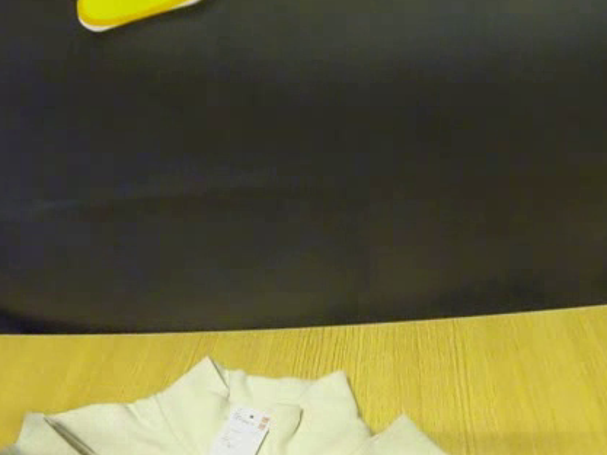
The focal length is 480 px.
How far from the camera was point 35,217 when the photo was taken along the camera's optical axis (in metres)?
0.459

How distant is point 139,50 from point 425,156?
265 mm

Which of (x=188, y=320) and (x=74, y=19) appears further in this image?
(x=188, y=320)

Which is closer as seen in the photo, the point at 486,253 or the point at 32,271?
the point at 486,253

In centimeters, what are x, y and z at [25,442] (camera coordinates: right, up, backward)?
(-30.4, -22.8, -37.2)

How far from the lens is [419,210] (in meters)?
0.406

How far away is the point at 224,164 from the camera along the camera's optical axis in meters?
0.406

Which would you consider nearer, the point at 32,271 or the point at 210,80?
the point at 210,80

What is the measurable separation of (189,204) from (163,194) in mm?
28

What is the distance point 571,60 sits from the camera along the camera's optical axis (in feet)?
0.997

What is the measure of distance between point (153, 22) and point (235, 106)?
11.3 centimetres

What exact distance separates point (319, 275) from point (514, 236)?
0.195 meters

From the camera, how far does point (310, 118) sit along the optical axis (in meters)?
0.372

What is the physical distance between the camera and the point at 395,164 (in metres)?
0.384

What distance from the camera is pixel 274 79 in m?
0.357

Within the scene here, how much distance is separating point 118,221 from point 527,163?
0.390 m

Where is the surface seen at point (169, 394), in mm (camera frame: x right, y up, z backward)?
(-136, -175, -413)

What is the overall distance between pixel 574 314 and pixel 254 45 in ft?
1.385

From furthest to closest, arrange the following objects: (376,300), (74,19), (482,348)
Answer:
1. (376,300)
2. (482,348)
3. (74,19)

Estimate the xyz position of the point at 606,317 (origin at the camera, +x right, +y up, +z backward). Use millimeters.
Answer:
(312, -99, -403)

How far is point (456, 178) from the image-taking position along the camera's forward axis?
15.06 inches

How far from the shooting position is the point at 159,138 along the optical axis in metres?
0.397

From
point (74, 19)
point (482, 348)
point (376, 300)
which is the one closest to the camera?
point (74, 19)
